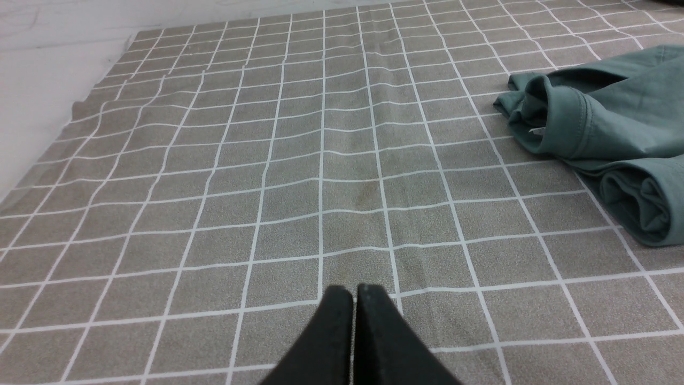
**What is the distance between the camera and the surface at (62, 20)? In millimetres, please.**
736

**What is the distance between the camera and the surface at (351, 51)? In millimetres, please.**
581

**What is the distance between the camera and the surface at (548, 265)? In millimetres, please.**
294

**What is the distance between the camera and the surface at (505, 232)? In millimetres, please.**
318

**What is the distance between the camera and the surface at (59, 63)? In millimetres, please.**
699

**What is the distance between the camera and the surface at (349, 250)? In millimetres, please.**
322

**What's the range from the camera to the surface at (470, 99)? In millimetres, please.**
459

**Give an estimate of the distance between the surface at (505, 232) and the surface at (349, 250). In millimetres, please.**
103

